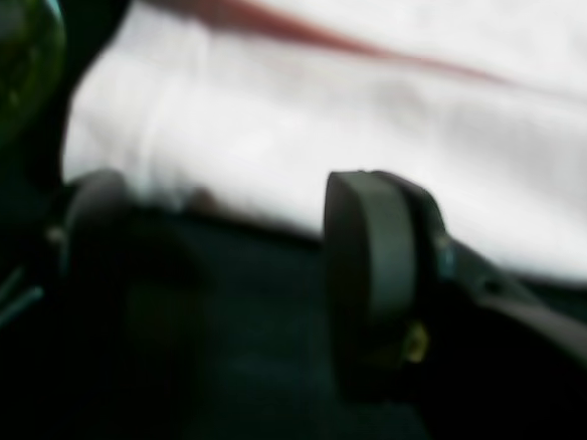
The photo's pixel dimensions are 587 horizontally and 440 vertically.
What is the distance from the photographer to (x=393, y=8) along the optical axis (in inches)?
7.03

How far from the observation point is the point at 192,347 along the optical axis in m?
0.15

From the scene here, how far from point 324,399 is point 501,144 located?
0.09 metres

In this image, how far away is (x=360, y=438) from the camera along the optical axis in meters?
0.14

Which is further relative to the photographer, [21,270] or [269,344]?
[269,344]

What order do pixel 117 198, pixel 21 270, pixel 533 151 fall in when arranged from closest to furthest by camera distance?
pixel 21 270, pixel 117 198, pixel 533 151

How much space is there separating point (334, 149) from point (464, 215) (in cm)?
4.0

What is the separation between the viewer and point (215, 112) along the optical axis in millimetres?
157

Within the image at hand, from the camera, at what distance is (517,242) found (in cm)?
14.9

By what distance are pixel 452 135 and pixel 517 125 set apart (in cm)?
1.8

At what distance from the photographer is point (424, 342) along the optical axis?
0.295 ft

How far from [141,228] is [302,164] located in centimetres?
5.2

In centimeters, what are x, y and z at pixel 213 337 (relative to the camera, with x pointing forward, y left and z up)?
(14.9, 2.2, -3.3)

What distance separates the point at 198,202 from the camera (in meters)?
0.15

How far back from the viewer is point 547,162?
0.512 ft

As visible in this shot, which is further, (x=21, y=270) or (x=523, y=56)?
(x=523, y=56)

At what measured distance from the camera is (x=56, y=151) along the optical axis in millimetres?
171

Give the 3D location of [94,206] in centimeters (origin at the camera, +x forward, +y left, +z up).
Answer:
(10.1, 3.8, 0.3)

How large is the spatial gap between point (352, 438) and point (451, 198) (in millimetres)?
68

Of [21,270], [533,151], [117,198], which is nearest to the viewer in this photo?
[21,270]

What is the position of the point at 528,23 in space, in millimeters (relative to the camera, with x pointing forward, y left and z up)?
(177, -71, 60)

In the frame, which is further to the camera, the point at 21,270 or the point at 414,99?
the point at 414,99

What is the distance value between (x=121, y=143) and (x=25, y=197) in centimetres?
4.2
